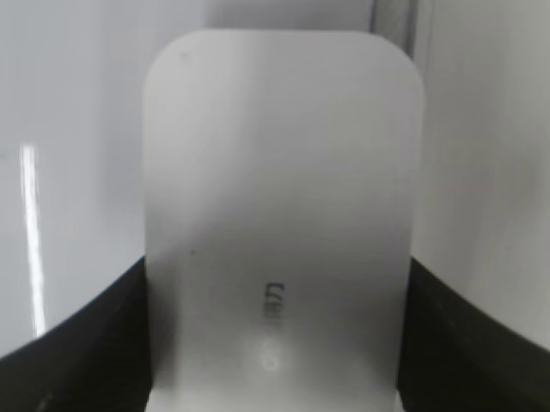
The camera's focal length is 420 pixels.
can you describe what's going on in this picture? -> a smooth, pale grey object with rounded corners fills the middle of the view, with small dark markings near its lower part. dark gripper parts show at the bottom left and right, and the background is blurry light grey surfaces. the whole image is fairly soft and out of focus.
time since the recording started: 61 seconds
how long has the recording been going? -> it's been going for 61 seconds.
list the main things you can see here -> a pale rounded object, dark gripper parts, light grey surfaces
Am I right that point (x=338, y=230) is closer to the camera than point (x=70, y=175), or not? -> Yes.
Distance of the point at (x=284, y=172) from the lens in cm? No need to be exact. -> 9
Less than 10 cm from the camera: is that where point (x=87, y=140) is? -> No.
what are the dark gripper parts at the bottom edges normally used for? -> grabbing and holding things
